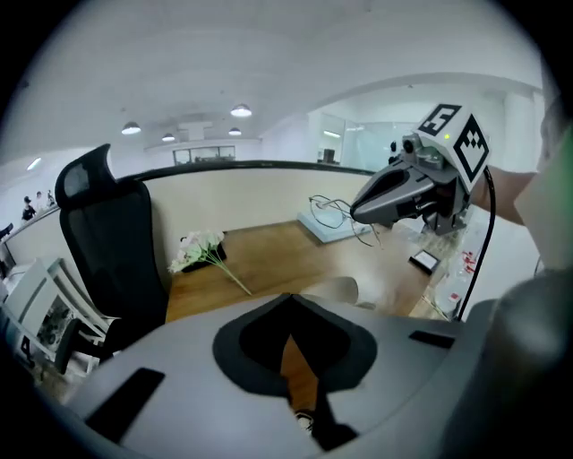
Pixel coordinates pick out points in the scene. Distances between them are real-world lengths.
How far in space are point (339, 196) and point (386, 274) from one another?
0.529 m

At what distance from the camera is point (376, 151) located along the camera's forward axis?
2.988 m

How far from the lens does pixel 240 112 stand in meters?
2.702

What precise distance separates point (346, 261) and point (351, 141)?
4.459m

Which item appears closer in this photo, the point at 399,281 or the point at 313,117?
the point at 399,281

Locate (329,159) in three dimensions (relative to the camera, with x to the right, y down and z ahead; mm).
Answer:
(739, -1277, 2295)

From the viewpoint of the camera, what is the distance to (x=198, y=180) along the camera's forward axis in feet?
1.470

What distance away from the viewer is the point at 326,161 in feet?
7.628

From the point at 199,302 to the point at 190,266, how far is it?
0.479ft

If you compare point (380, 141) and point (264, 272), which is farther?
point (380, 141)

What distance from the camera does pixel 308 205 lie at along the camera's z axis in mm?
715

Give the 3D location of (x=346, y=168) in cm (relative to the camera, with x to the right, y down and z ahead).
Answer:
(34.8, -36.2, 75.4)

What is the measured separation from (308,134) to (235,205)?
10.828 ft

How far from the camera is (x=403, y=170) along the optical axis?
0.467ft

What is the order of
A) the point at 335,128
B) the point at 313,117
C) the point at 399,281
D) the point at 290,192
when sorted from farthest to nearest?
the point at 335,128, the point at 313,117, the point at 290,192, the point at 399,281

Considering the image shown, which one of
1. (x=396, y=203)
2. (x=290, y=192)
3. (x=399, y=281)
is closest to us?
(x=396, y=203)

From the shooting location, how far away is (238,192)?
53.6cm

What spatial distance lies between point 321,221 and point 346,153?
4128mm

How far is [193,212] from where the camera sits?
48.8 centimetres

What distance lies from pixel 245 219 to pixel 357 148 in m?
4.386

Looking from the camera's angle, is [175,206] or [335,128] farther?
[335,128]

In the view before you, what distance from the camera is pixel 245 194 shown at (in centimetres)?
55.3

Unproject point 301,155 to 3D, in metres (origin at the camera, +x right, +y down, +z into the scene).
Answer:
(0.318, -1.903, 3.293)
